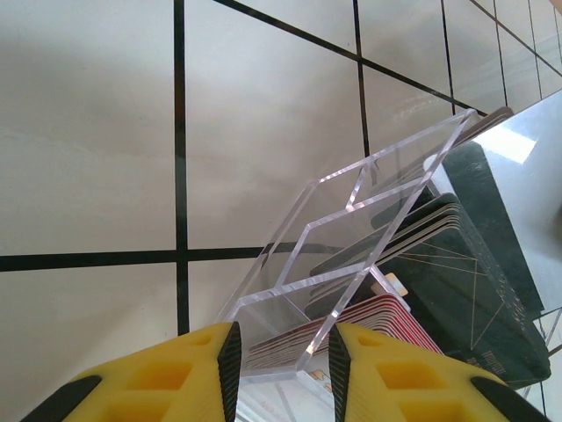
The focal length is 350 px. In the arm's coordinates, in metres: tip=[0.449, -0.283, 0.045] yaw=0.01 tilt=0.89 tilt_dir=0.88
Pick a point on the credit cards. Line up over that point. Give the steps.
Credit cards: pixel (421, 272)
Going straight down, the gripper lands at: (243, 330)
Gap right in the image ≈ 0.038 m
Gap up in the image ≈ 0.018 m
Image right, in the arm's axes = (cos(yaw), sin(yaw)) = (cos(0.01), sin(0.01)) = (1.000, 0.010)
Image up, in the arm's axes = (-sin(yaw), cos(yaw)) = (-0.010, 1.000)
Move = gap right * image right + gap up * image up = 0.038 * (1.000, 0.010) + 0.018 * (-0.010, 1.000) = (0.038, 0.018) m
Goal = tip + move = (0.449, -0.283) + (0.038, 0.018) = (0.487, -0.265) m
Distance to move = sqrt(0.038^2 + 0.018^2) = 0.042 m
Already lined up (within 0.02 m)? 0.042 >= 0.02, so no
